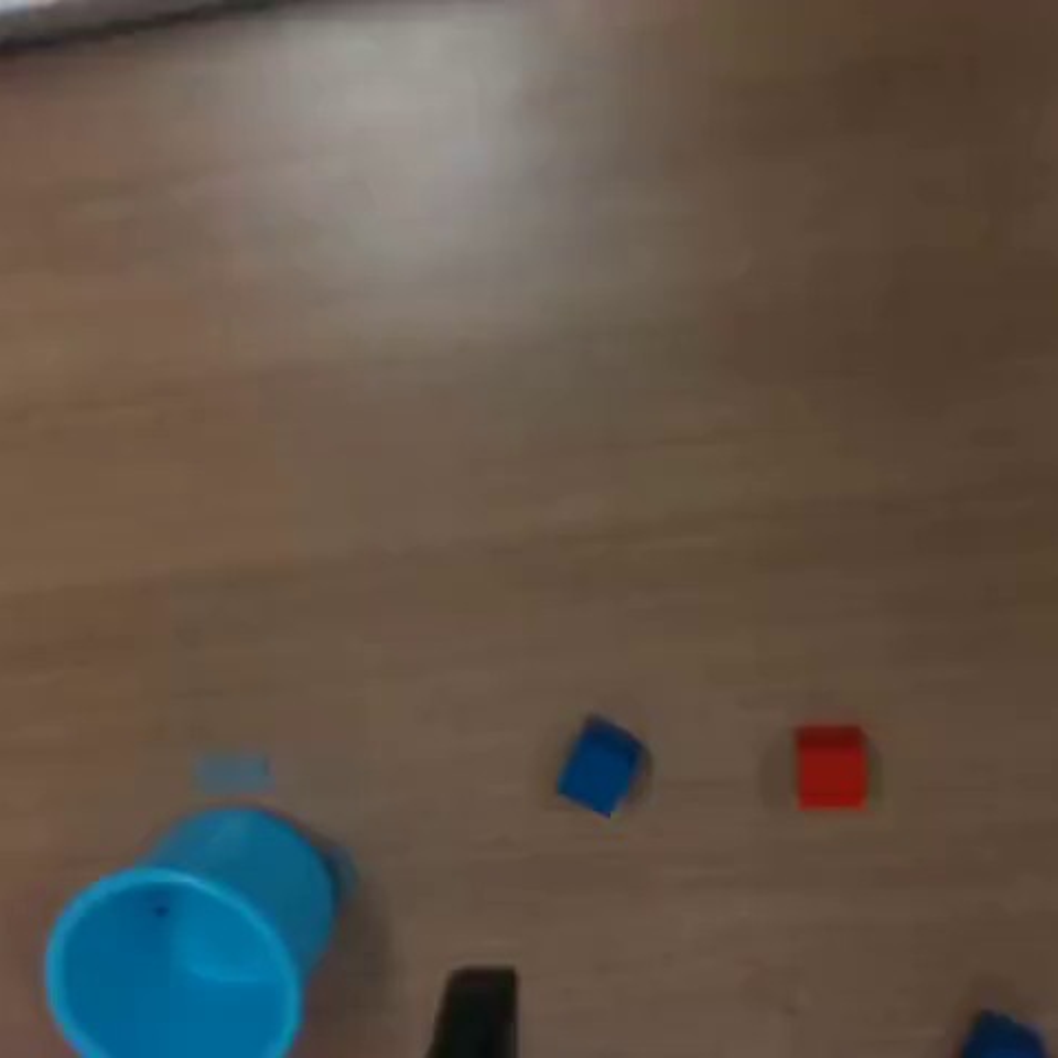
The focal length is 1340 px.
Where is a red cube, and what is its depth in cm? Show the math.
Location: (827, 768)
Edge pixels: (832, 724), (832, 810)
Size in the image = 810 - 724 = 86 px
Real size ≈ 3.5 cm
Distance = focal length × real size / size in the image = 1340 × 3.5 / 86 = 54.5 cm
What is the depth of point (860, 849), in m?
0.558
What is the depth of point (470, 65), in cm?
49.5
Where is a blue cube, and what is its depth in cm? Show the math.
Location: (598, 763)
Edge pixels: (582, 807), (621, 728)
Size in the image = √((621 - 582)² + (807 - 728)²) = 88 px
Real size ≈ 3.6 cm
Distance = focal length × real size / size in the image = 1340 × 3.6 / 88 = 54.8 cm
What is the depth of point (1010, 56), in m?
0.480
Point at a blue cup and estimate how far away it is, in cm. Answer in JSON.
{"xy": [179, 959], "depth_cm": 58.1}
